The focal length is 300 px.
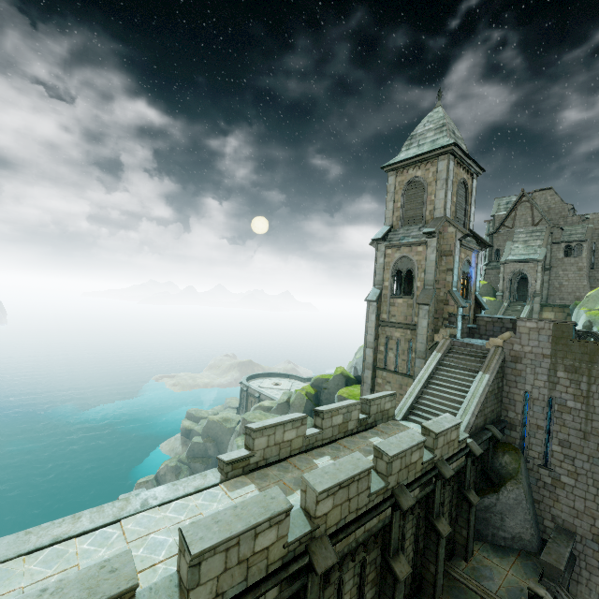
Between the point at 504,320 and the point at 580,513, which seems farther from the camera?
the point at 504,320

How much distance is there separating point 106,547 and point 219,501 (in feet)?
8.81

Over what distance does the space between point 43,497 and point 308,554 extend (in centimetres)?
6457

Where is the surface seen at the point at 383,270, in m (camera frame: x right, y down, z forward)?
(6.54, -2.23, 23.39)

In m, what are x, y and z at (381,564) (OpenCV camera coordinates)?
(2.55, 8.25, 9.31)

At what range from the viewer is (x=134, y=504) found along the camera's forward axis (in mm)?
7902

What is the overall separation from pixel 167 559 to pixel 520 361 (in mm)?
17607

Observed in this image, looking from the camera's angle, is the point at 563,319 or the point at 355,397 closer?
the point at 355,397

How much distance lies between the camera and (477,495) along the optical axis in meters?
14.3

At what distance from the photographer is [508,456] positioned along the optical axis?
1476 cm

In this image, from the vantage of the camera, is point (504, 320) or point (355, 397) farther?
point (355, 397)

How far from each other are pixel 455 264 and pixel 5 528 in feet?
225

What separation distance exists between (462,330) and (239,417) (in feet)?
120

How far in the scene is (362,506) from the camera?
8.20 meters

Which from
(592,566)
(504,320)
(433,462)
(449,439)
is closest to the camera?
(433,462)

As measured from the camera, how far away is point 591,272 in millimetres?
39844

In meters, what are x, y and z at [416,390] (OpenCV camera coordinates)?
(6.41, 5.02, 16.47)

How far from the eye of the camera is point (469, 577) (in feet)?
38.7

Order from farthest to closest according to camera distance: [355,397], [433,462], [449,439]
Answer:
[355,397] > [449,439] > [433,462]

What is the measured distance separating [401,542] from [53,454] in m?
69.7

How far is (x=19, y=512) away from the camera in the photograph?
45875mm

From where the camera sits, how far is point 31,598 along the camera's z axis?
4.11 meters

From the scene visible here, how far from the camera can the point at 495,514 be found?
14.1 meters
